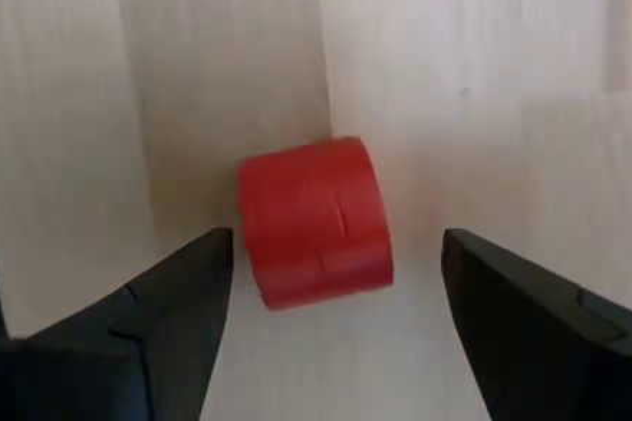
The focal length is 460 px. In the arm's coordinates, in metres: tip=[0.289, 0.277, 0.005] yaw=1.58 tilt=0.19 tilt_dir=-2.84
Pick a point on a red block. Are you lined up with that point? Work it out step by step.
Red block: pixel (312, 207)
Spot straight below the gripper: (338, 243)
Offset right in the image ≈ -0.006 m
Offset up in the image ≈ 0.012 m
Image right, in the arm's axes = (cos(yaw), sin(yaw)) = (cos(1.58), sin(1.58)) = (-0.009, 1.000)
Image up, in the arm's axes = (-sin(yaw), cos(yaw)) = (-1.000, -0.009)
Move = offset right * image right + offset up * image up = -0.006 * (-0.009, 1.000) + 0.012 * (-1.000, -0.009) = (-0.012, -0.006) m
New position = tip + move = (0.289, 0.277) + (-0.012, -0.006) = (0.277, 0.271) m
Distance to move = sqrt((-0.012)^2 + (-0.006)^2) = 0.013 m
Lined up (within 0.02 m)? 0.013 < 0.02, so yes
